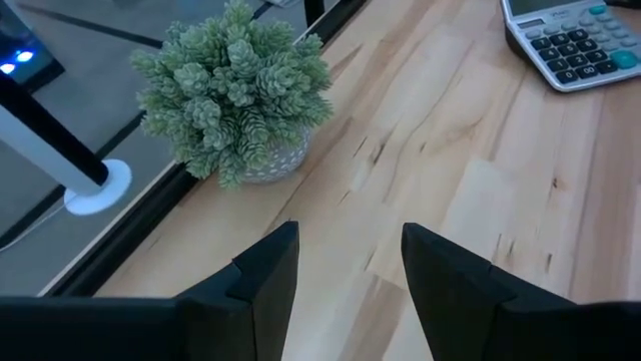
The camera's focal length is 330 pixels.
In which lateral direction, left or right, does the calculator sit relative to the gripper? right
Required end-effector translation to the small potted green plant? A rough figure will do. 73mm left, 33mm up and 133mm forward in the hand's frame.
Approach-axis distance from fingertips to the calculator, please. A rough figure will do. 309mm from the fingertips.
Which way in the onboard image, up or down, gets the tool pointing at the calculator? In the picture, up.
